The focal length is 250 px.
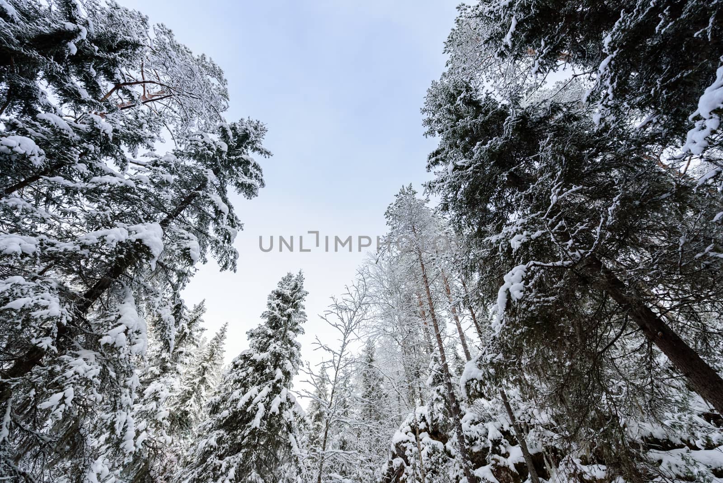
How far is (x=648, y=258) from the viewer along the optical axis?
147 inches

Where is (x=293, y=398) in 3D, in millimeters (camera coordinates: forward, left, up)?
(9086, 2482, -5714)

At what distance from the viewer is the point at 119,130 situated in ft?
17.1

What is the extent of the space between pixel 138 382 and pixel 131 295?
1.67 m

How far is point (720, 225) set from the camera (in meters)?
2.61

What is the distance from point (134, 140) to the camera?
558 cm

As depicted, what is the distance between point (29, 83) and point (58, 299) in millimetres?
4260

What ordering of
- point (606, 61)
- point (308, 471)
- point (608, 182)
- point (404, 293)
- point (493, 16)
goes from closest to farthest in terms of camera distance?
point (606, 61) → point (608, 182) → point (493, 16) → point (308, 471) → point (404, 293)

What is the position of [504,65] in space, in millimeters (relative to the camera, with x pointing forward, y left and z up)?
(6391, -3671, 4518)

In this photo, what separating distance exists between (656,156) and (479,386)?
459 cm

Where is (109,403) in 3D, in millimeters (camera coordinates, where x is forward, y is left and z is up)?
(4699, 4755, -3049)

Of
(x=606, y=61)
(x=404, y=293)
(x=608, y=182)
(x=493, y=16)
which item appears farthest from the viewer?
(x=404, y=293)

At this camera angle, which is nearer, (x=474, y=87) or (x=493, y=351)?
(x=493, y=351)

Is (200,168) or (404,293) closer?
(200,168)

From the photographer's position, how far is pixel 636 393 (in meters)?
4.41

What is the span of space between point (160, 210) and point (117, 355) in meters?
3.19

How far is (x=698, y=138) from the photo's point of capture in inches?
82.0

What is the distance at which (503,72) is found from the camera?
20.5ft

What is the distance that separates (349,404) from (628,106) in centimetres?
841

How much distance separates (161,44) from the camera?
6.91 meters

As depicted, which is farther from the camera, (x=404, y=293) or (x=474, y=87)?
(x=404, y=293)

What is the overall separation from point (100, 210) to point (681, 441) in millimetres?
13174

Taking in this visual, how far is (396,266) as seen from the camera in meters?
12.9
